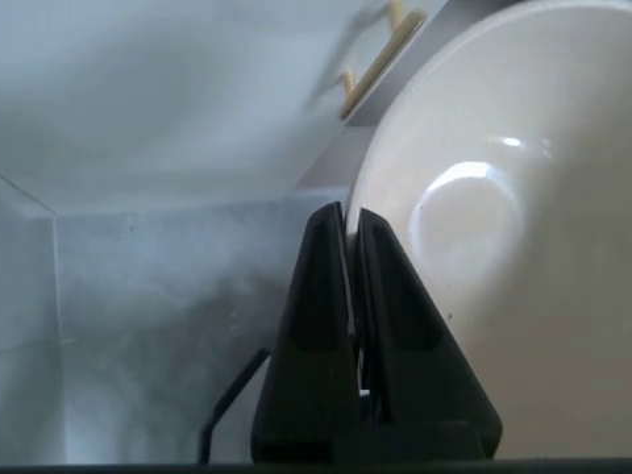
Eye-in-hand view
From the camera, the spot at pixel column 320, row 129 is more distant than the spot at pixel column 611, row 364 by 33.0 centimeters.
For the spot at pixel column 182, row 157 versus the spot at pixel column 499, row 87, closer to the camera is the spot at pixel column 499, row 87.
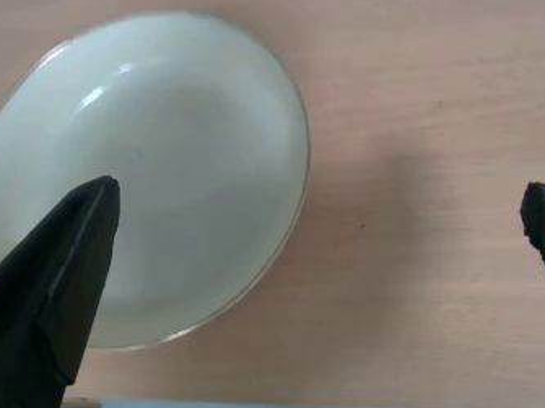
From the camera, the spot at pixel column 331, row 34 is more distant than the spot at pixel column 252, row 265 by 5.5 centimeters.
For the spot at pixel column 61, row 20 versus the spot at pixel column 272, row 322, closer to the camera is the spot at pixel column 272, row 322.
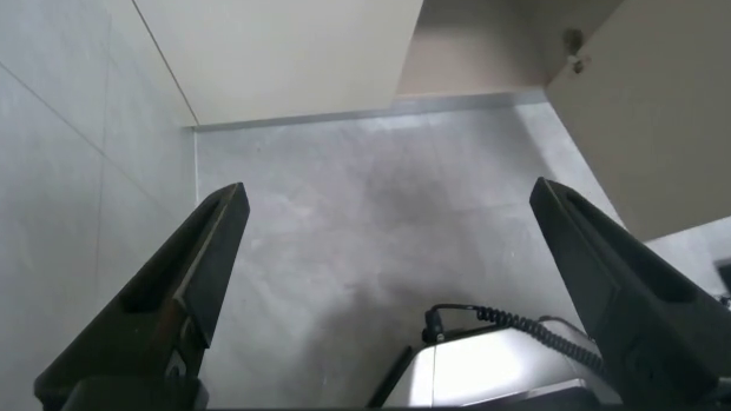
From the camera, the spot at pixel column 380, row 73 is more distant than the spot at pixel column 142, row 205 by 19.3 centimeters.
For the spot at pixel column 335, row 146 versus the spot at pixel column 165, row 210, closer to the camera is the spot at pixel column 165, row 210.
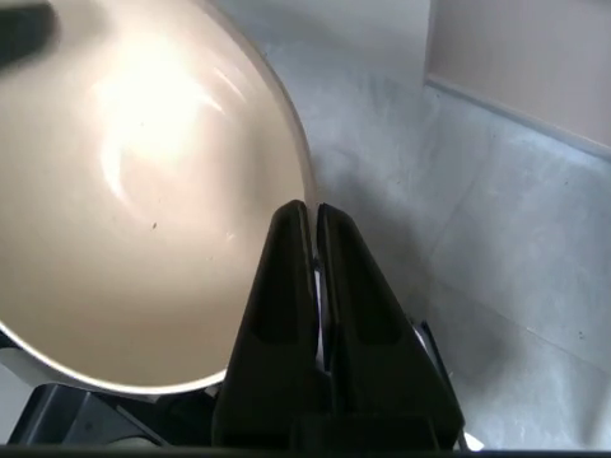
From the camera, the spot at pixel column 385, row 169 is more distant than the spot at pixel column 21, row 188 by 54.0 centimeters.
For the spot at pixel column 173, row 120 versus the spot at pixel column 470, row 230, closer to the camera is the spot at pixel column 173, row 120.
